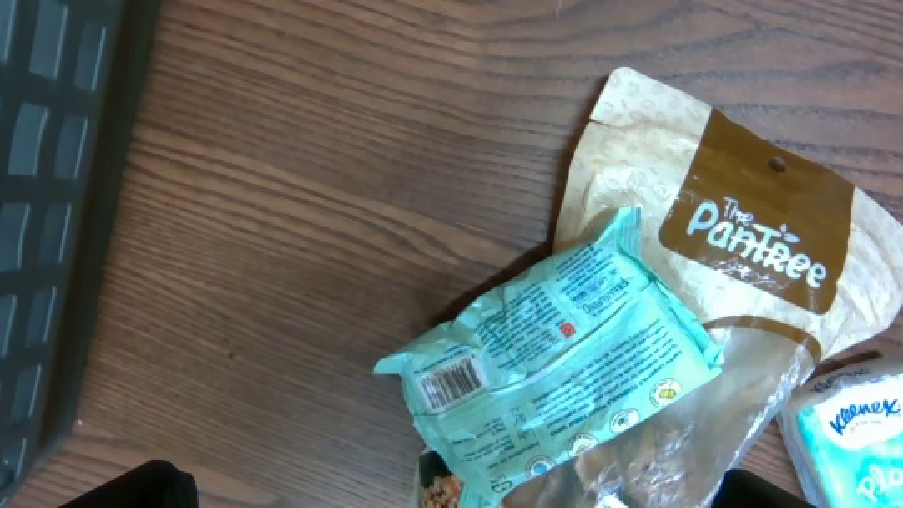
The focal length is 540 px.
Q: how long is the teal packet at <576, 348> actually, not in the image
Tell me briefly.
A: Looks like 0.115 m.
Q: I'm wondering how far the teal packet at <576, 348> is from the small Kleenex pack at <855, 418>. Answer in a sentence.
A: It comes to 0.121 m.
Q: Estimate the teal packet at <576, 348>'s real width, not how big it looks in the image. Tell me briefly.
A: About 0.073 m, judging by the image.
